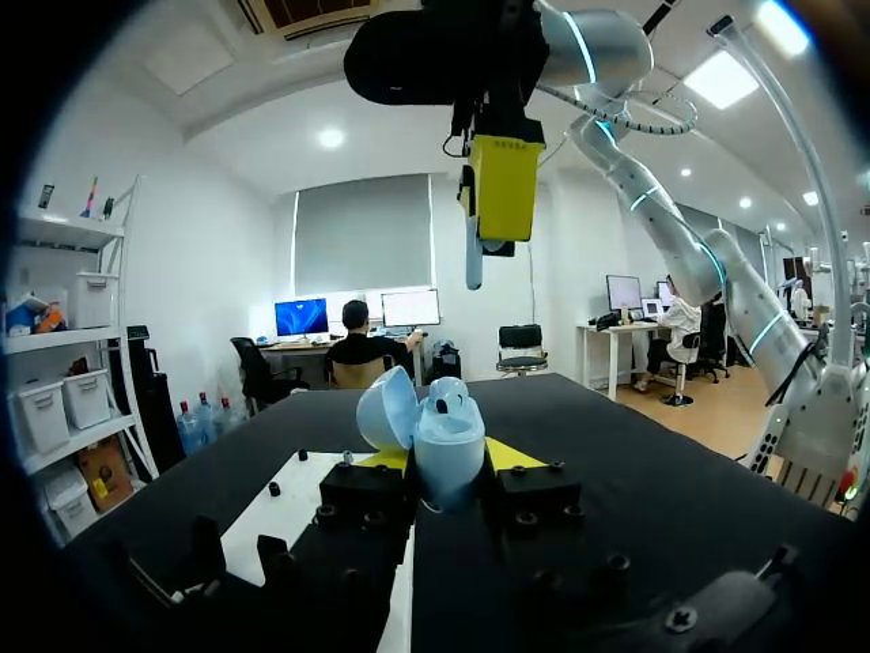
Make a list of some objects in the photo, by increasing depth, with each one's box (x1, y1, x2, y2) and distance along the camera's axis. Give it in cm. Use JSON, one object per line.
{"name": "black office chair", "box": [662, 332, 701, 407], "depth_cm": 170.5}
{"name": "black office chair", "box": [231, 337, 309, 414], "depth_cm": 187.1}
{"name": "black office chair", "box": [496, 324, 548, 375], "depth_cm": 200.4}
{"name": "white desk", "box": [578, 322, 666, 401], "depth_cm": 211.5}
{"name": "computer monitor", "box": [606, 275, 642, 312], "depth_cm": 241.9}
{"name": "computer monitor", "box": [657, 282, 674, 307], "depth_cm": 261.6}
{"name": "computer monitor", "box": [382, 290, 440, 328], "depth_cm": 263.5}
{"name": "computer monitor", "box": [275, 298, 329, 337], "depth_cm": 266.2}
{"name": "gray roller blind", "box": [295, 174, 431, 295], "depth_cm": 283.2}

